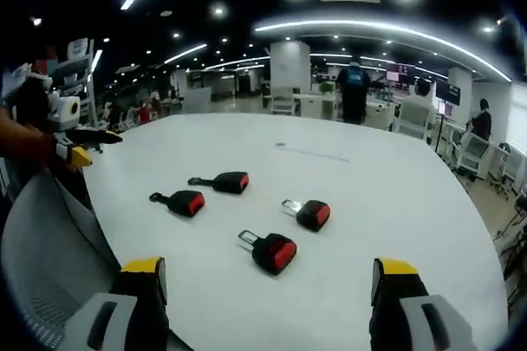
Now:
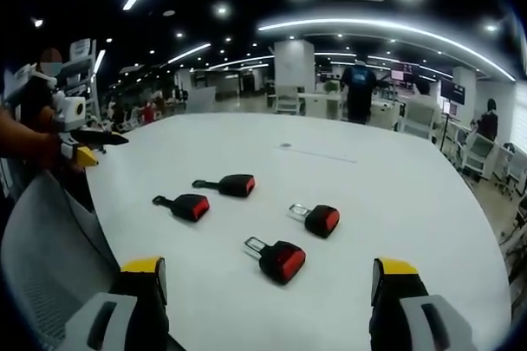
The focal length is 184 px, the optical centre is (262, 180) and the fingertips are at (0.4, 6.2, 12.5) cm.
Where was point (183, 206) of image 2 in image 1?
[179, 202]
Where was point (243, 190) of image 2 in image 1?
[237, 186]
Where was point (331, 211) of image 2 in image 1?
[322, 205]
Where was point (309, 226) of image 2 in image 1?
[300, 220]
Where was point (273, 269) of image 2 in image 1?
[265, 259]
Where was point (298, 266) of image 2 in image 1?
[290, 257]
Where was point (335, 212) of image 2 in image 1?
[325, 207]
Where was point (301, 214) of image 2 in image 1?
[293, 209]
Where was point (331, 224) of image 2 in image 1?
[322, 218]
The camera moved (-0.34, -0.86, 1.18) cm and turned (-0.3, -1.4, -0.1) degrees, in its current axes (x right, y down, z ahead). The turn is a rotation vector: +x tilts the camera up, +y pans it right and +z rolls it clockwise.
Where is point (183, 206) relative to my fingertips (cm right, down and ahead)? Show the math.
In image 1: (179, 202)
Lens distortion: small
Corrected for the turn = (179, 202) rotated by (0.3, 1.4, 0.1) degrees = (184, 201)
Shift in y = 201 − 206 = -5 px, too small to triangulate
Depth by eye ≈ 31.9 cm
Right of the camera ≈ -14.8 cm
Down from the camera ≈ 4.9 cm
Offset = (right, down, depth) − fingertips = (-14.8, 4.9, 31.9) − (0.4, 6.2, 12.5) = (-15.2, -1.3, 19.4) cm
Would the fingertips close on that exact spot? no
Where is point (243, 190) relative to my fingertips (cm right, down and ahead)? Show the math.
In image 1: (237, 186)
Lens distortion: small
Corrected for the turn = (237, 186) rotated by (0.3, 1.4, 0.1) degrees = (242, 185)
Shift in y = 185 − 190 = -5 px, too small to triangulate
Depth by eye ≈ 37.8 cm
Right of the camera = (x − centre x) × depth / focal length = (243 − 262) × 37.8 / 184 = -3.9 cm
Down from the camera = (y − centre y) × depth / focal length = (190 − 180) × 37.8 / 184 = 2.1 cm
Offset = (right, down, depth) − fingertips = (-3.9, 2.1, 37.8) − (0.4, 6.2, 12.5) = (-4.3, -4.1, 25.3) cm
Would the fingertips close on that exact spot? no
